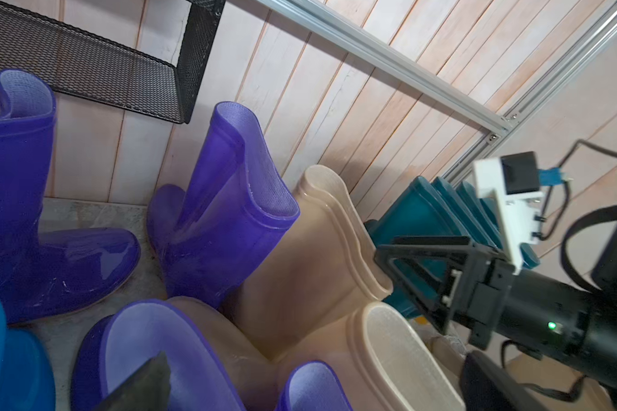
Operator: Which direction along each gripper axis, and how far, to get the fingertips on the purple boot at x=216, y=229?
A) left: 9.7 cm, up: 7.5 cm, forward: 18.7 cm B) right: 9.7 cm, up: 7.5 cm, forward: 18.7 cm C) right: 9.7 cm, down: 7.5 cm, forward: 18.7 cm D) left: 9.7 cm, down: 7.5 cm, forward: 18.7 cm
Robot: D
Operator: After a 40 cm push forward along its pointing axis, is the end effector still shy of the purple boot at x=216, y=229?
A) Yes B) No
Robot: B
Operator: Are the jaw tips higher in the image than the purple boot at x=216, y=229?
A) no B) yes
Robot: A
